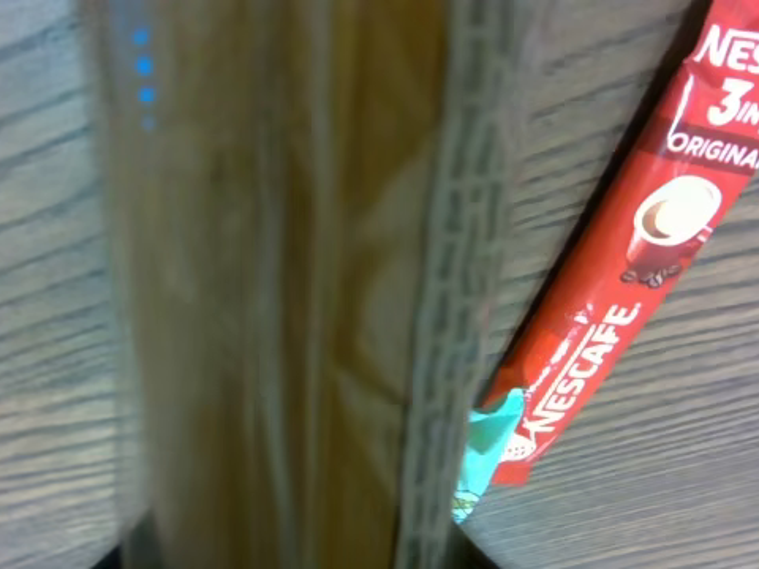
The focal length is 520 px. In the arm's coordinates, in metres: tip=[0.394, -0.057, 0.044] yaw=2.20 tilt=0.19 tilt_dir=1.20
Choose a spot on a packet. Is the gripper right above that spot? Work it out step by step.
Packet: pixel (742, 84)
Spot straight below the gripper: (294, 368)
Gap right in the picture: about 0.090 m
Gap up in the picture: about 0.058 m
Picture right, in the arm's axes = (cos(yaw), sin(yaw)) = (cos(2.20), sin(2.20)) = (-0.589, 0.808)
Picture up, in the arm's axes = (-sin(yaw), cos(yaw)) = (-0.808, -0.589)
Move = gap right * picture right + gap up * picture up = 0.090 * (-0.589, 0.808) + 0.058 * (-0.808, -0.589) = (-0.100, 0.039) m
Target = tip + move = (0.394, -0.057) + (-0.100, 0.039) = (0.294, -0.018) m
Distance to move = sqrt((-0.100)^2 + 0.039^2) = 0.107 m
Lined up (within 0.02 m)? 0.107 >= 0.02, so no
